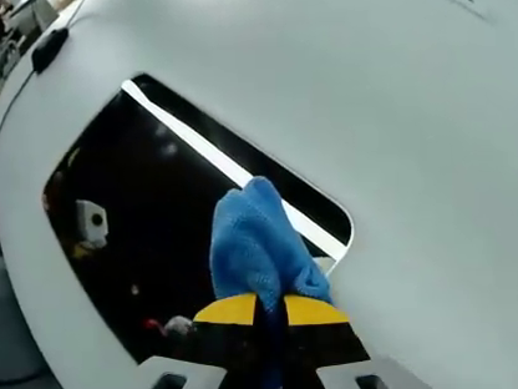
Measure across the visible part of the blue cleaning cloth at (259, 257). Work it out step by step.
Physical span: about 4.9 cm
Opposite edges: (213, 284), (299, 235)
Apparent span = sqrt((299 - 213)^2 + (284 - 235)^2) = 99 px
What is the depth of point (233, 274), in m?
0.12
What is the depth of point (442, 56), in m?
0.17
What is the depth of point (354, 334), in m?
0.07
